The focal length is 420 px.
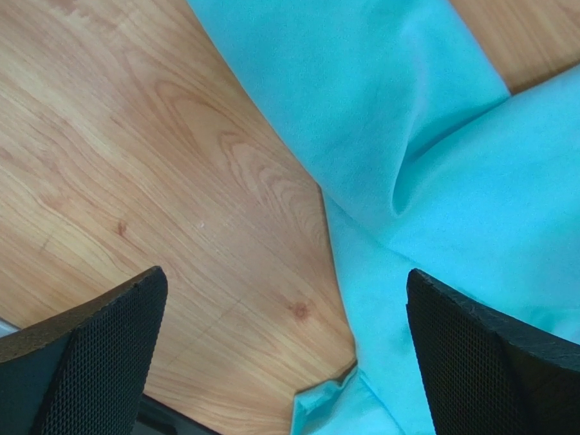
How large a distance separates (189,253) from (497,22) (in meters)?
0.235

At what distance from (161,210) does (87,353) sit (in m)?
0.162

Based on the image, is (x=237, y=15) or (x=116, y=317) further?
(x=237, y=15)

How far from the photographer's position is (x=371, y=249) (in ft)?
0.932

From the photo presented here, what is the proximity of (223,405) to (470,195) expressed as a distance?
0.761ft

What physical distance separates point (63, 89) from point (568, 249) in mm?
358

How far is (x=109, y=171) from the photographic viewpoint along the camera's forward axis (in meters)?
0.228

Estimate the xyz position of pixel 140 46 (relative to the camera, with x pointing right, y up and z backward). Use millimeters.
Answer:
(-76, 87, -210)

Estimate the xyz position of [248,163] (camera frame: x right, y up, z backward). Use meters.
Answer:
(-0.025, 0.032, -0.247)

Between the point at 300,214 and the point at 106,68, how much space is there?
0.447 ft

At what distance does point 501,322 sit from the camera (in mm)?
96

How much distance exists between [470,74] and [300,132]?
110 millimetres

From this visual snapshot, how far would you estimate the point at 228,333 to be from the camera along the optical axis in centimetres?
28.6

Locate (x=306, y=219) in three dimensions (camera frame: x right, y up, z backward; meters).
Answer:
(0.010, -0.001, -0.269)

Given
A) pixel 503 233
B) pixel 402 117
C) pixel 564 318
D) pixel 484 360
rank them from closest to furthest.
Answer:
pixel 484 360 < pixel 402 117 < pixel 503 233 < pixel 564 318

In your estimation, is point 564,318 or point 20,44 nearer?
point 20,44

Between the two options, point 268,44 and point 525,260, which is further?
point 525,260

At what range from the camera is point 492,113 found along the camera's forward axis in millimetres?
264

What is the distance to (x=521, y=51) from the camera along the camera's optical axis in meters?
0.264

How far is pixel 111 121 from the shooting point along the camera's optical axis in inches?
8.65

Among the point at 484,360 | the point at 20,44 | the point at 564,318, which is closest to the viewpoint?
the point at 484,360

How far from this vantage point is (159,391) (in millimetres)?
290

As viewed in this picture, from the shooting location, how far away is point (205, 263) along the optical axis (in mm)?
263
